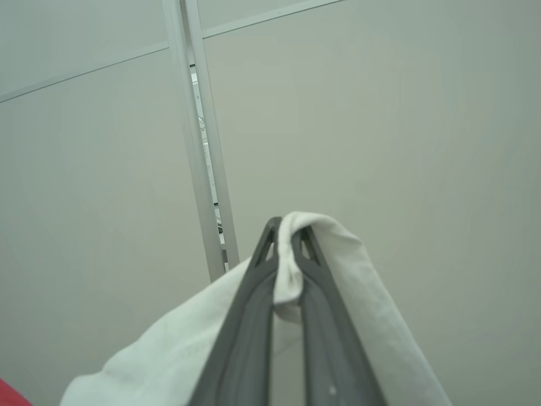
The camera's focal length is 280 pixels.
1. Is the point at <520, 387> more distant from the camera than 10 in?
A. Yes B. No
A. Yes
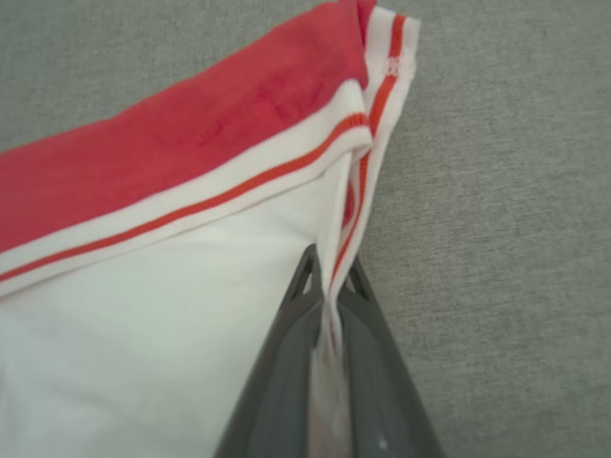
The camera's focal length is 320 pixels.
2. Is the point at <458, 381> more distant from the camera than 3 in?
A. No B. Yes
B. Yes
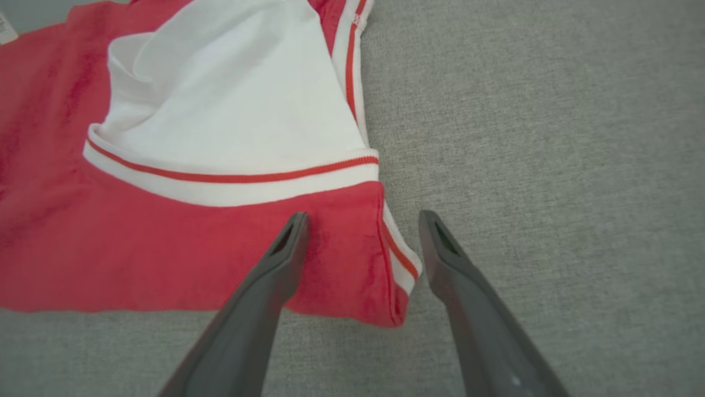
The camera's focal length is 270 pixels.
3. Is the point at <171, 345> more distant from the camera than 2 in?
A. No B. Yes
B. Yes
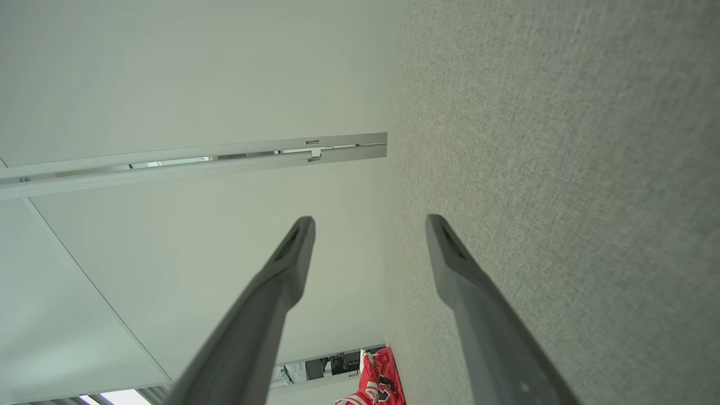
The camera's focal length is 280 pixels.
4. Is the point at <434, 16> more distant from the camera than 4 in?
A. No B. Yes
B. Yes
